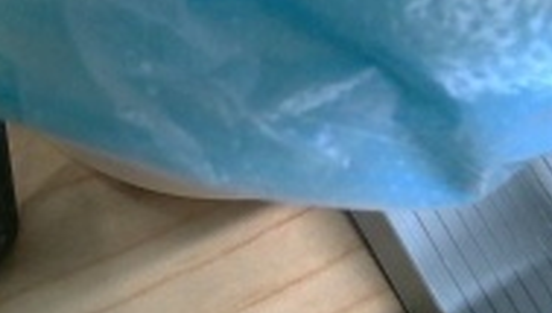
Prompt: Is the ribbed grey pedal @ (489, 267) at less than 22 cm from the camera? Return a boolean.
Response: true

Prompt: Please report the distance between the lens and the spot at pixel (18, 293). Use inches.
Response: 3.7

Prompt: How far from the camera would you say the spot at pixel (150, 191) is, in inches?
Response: 4.2

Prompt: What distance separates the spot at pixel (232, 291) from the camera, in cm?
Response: 10.2

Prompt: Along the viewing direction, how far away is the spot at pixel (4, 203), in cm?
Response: 9.0

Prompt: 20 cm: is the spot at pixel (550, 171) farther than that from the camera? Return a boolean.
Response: false

